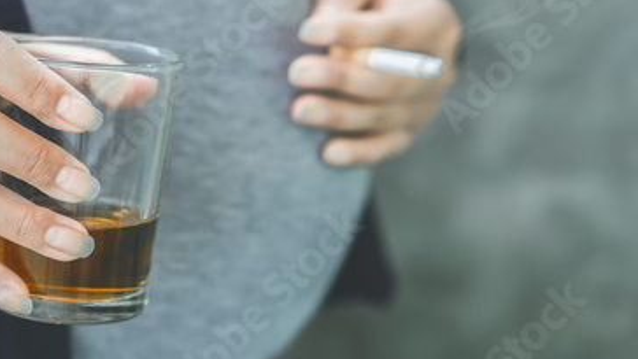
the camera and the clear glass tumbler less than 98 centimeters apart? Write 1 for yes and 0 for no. 1
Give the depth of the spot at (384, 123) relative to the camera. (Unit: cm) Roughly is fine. 58 centimeters
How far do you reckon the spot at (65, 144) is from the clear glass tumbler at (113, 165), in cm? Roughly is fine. 2 centimeters
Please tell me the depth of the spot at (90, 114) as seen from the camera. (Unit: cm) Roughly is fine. 40 centimeters
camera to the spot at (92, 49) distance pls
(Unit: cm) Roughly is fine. 46 centimeters
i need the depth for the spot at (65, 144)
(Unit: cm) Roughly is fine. 42 centimeters
